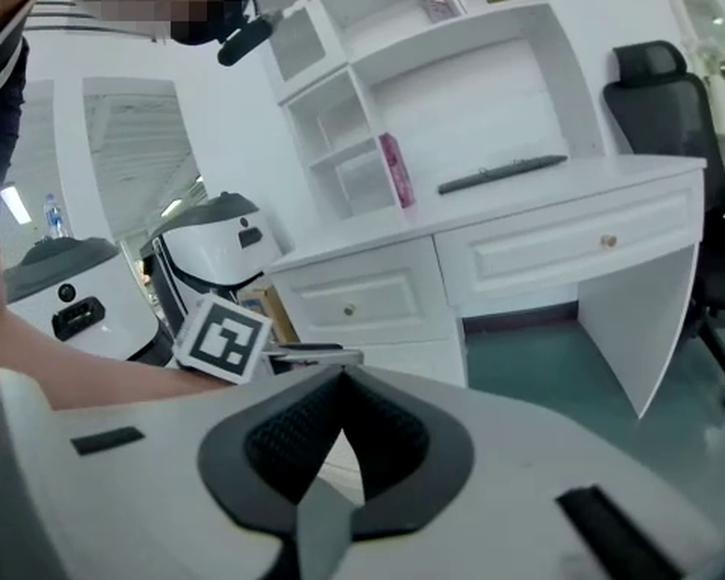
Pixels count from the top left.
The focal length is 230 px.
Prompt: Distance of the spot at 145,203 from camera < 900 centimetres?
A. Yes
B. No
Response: A. Yes

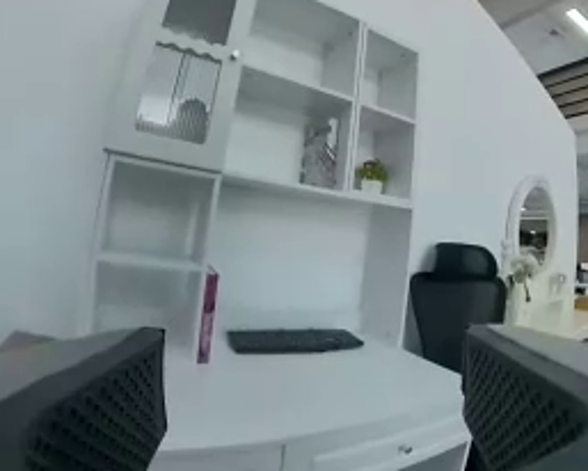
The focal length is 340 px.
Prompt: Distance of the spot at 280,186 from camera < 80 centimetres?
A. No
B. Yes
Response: A. No

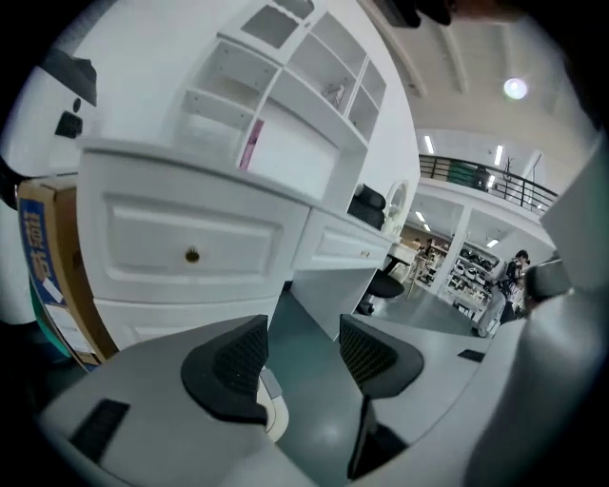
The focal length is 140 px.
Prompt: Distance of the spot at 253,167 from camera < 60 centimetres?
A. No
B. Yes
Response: A. No

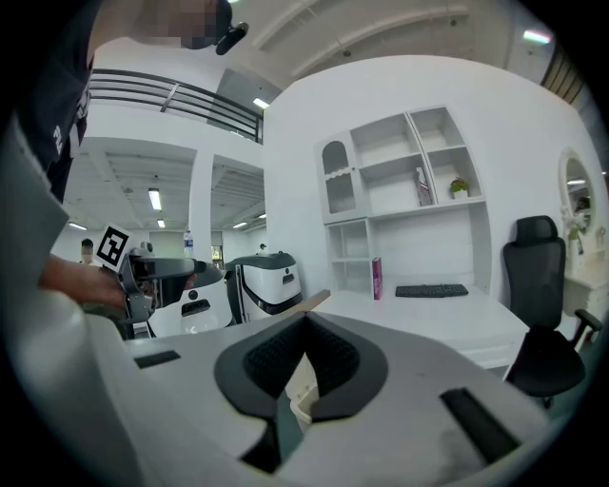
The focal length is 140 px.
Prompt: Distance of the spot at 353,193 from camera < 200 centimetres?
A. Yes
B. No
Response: A. Yes

